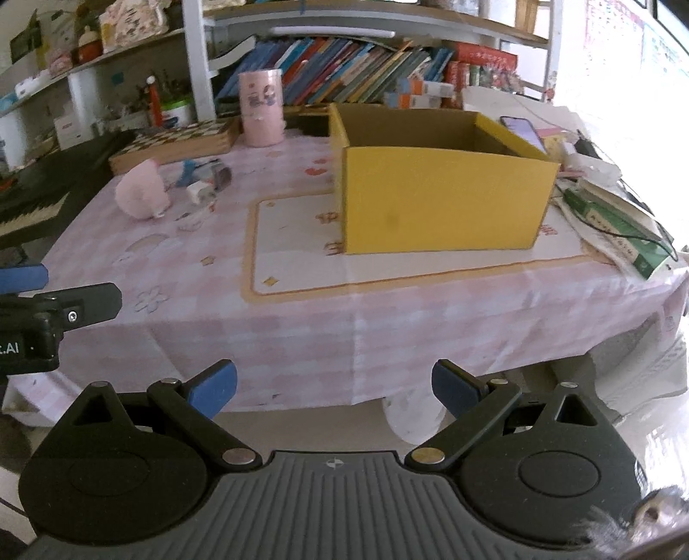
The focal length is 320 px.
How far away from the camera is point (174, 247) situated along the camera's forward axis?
358 mm

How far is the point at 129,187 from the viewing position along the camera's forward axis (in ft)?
1.24

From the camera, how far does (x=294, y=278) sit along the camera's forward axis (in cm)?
31.3

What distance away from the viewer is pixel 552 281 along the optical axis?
307 millimetres

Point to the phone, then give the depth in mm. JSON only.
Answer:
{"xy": [523, 129], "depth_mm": 547}

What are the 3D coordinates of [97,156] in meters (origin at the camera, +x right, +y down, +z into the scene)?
(-0.559, -0.309, 0.565)

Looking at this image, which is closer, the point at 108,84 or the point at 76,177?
the point at 76,177

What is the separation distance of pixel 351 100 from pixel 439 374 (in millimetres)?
825

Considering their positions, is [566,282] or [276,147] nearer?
[566,282]

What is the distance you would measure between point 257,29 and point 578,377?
1.44 m

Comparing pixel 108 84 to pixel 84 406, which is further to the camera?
pixel 108 84

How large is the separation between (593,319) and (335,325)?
1.282 feet

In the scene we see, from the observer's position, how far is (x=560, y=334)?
1.218 feet

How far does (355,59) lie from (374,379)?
75.2 cm

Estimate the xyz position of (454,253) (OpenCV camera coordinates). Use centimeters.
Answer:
(13.4, -3.7, 33.8)

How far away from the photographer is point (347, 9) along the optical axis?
0.56 metres

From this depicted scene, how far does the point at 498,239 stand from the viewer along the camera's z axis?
0.33 m

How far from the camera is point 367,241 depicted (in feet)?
1.07
